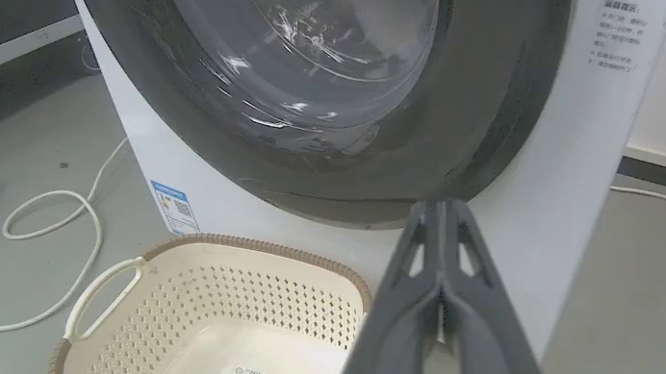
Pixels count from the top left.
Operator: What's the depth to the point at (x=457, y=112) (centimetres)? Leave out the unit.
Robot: 34.5
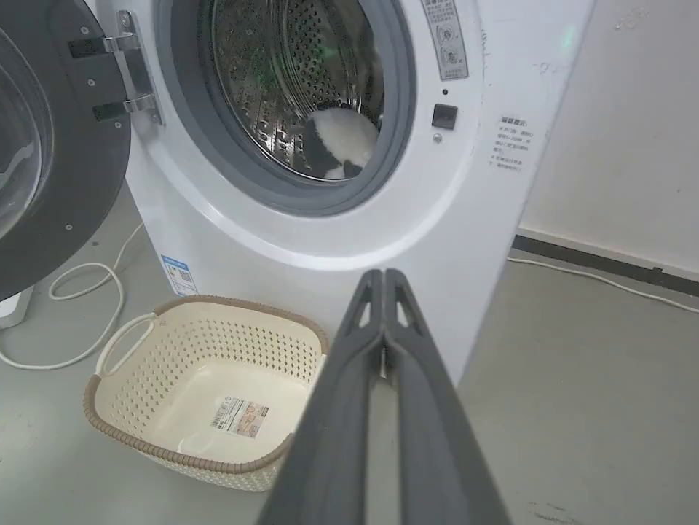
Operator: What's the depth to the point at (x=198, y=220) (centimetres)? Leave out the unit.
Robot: 59.3
